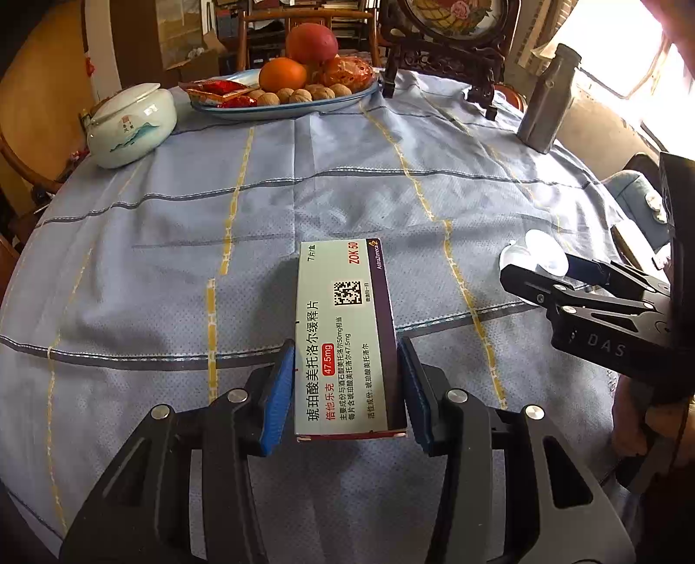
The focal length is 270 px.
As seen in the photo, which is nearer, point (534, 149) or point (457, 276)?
point (457, 276)

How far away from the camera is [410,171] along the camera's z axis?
238 millimetres

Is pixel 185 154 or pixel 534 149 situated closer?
pixel 185 154

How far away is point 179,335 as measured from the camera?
0.414ft

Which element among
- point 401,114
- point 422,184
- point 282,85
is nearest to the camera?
point 422,184

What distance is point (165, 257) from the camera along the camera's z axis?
161mm

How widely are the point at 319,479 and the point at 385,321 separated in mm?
82

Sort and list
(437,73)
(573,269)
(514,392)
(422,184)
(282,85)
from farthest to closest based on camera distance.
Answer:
1. (437,73)
2. (282,85)
3. (422,184)
4. (573,269)
5. (514,392)

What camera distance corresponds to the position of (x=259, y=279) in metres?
0.16

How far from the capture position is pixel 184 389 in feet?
0.37

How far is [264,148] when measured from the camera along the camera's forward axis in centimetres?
24.9

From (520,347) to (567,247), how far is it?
0.15m

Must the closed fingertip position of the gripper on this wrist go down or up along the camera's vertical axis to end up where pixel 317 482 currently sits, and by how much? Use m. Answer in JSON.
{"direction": "down", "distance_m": 0.060}

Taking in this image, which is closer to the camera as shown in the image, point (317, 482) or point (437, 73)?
point (317, 482)

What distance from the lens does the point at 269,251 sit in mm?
170

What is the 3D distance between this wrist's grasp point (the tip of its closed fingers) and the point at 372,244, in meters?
0.06

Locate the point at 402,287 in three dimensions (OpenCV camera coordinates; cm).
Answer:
(3.3, 0.6, 16.2)

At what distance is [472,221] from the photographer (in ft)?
0.65

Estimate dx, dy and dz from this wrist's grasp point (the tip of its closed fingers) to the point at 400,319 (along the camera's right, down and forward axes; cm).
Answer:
(3.0, -1.1, 2.0)

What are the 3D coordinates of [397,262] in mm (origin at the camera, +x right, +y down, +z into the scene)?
(32, -10, 173)

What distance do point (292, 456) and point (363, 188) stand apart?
0.651 ft

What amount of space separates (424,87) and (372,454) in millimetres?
616

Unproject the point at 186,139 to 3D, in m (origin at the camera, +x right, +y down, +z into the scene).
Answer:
(-0.207, -0.176, 0.264)

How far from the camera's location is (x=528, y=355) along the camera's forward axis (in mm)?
140

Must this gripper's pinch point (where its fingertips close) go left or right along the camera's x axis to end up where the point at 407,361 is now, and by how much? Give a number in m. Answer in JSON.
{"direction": "right", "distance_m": 0.022}

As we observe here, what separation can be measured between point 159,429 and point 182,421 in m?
0.01

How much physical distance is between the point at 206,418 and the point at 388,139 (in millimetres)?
299
